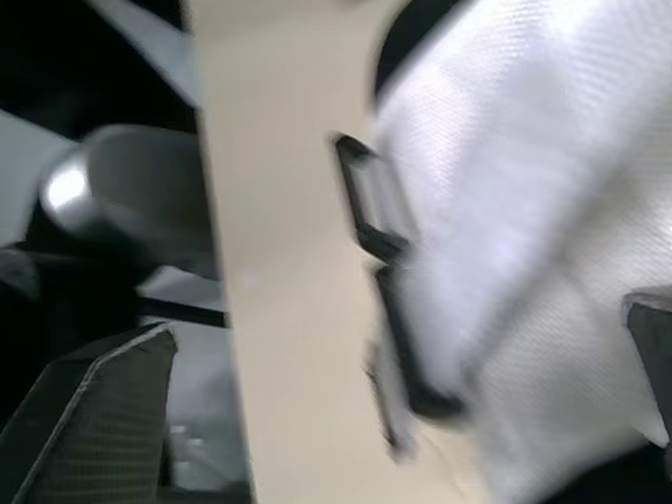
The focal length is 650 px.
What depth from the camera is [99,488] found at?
7.4 cm

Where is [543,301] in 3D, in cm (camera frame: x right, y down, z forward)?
(3.4, 0.8, 10.4)

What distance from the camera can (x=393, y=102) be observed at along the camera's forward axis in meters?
0.152

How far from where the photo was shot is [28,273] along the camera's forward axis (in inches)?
14.55

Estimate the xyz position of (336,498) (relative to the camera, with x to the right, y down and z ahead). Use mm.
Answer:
(0, 65, 166)

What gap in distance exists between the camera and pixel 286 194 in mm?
209

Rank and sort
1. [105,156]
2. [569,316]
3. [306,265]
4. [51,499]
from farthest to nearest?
[105,156]
[306,265]
[569,316]
[51,499]

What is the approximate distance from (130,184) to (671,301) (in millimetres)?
366

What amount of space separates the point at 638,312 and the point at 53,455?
7.9cm

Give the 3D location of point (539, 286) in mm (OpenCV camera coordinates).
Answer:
(33, 6, 103)

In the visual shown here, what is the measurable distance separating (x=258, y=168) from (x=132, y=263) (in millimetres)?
235

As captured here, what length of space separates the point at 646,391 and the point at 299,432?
10.3cm

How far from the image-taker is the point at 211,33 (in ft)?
0.813

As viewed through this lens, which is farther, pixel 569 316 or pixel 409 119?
pixel 409 119

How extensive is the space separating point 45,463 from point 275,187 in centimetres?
15.3

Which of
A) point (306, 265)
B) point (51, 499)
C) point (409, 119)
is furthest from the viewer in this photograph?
point (306, 265)

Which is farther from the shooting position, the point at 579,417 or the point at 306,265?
the point at 306,265

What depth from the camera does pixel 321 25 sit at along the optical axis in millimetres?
228

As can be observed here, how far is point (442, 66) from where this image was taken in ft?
0.453

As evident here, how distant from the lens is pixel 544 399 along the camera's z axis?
0.105m

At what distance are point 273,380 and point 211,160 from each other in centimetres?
8.3

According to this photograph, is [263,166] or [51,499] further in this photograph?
[263,166]

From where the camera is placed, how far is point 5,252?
380 mm
